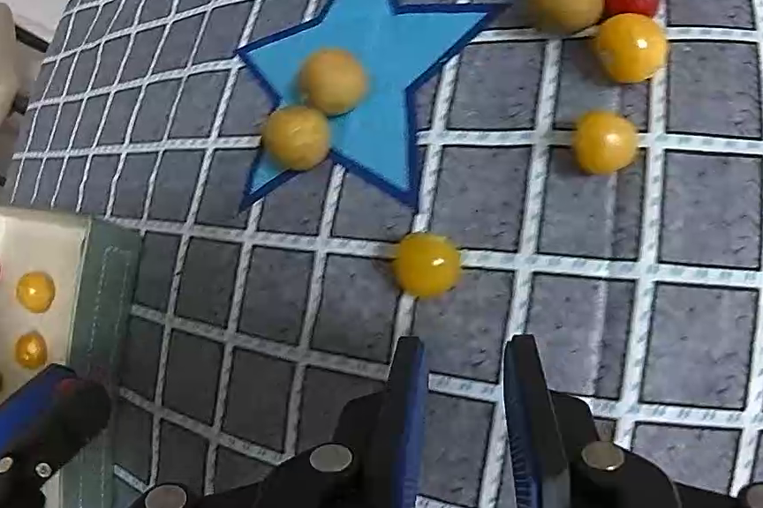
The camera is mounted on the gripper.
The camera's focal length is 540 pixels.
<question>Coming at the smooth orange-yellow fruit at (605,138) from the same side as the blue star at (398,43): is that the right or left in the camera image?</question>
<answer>Left</answer>
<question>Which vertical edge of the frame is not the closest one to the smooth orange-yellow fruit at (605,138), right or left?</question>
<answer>Left</answer>
